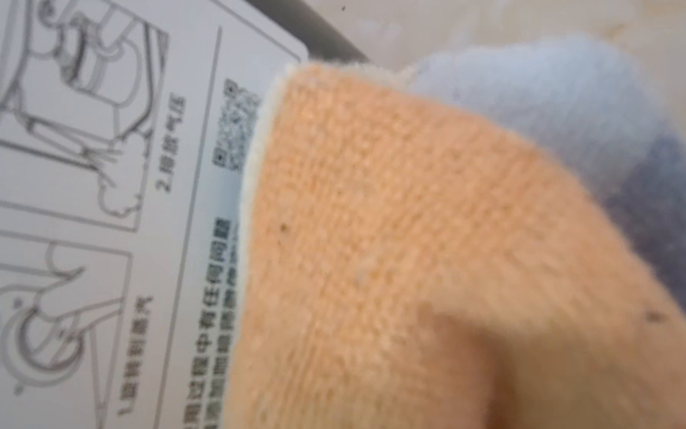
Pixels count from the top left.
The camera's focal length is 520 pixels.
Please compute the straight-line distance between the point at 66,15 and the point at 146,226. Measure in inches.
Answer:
1.1 in
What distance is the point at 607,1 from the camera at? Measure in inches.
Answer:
4.8 in
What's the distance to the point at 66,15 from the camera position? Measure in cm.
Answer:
6.6 cm
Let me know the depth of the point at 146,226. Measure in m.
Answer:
0.076 m
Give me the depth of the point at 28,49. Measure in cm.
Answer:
6.3 cm
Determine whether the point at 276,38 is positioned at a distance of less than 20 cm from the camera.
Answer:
yes
